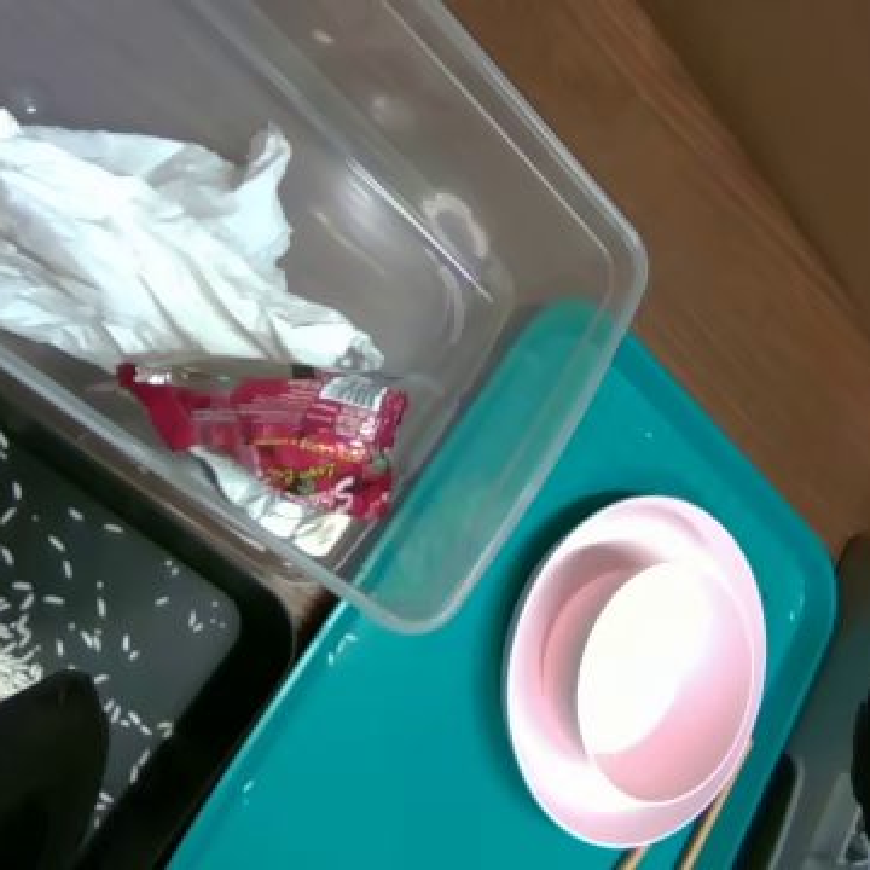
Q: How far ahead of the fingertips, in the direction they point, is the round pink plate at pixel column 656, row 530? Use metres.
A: It's 0.30 metres.
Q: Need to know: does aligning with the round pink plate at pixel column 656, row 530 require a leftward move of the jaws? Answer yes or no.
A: no
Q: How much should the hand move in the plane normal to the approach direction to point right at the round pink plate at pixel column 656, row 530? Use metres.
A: Move 0.09 metres to the right and 0.17 metres down.
